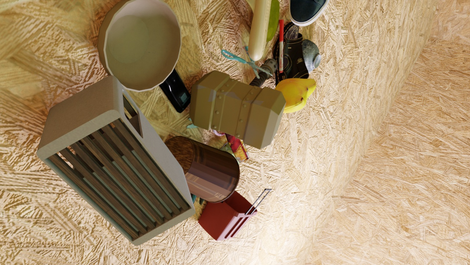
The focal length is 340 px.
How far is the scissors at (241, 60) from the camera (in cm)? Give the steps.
Opposite edges: (221, 50), (272, 74)
Physical size parallel to the image plane ≈ 13.3 cm
Size in pixels = √((272 - 221)² + (74 - 50)²) = 56 px
Depth = focal length × physical size / size in pixels = 340 × 13.3 / 56 = 80.8 cm
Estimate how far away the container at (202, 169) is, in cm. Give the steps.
Opposite edges: (164, 143), (239, 169)
Physical size parallel to the image plane ≈ 18.2 cm
Size in pixels = √((239 - 164)² + (169 - 143)²) = 79 px
Depth = focal length × physical size / size in pixels = 340 × 18.2 / 79 = 78.3 cm
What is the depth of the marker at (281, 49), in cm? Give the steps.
Opposite edges: (281, 19), (281, 73)
Physical size parallel to the image plane ≈ 14.6 cm
Size in pixels = 73 - 19 = 54 px
Depth = focal length × physical size / size in pixels = 340 × 14.6 / 54 = 91.9 cm
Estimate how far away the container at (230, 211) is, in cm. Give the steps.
Opposite edges: (265, 188), (217, 240)
Physical size parallel to the image plane ≈ 20.7 cm
Size in pixels = √((265 - 217)² + (240 - 188)²) = 71 px
Depth = focal length × physical size / size in pixels = 340 × 20.7 / 71 = 99.1 cm
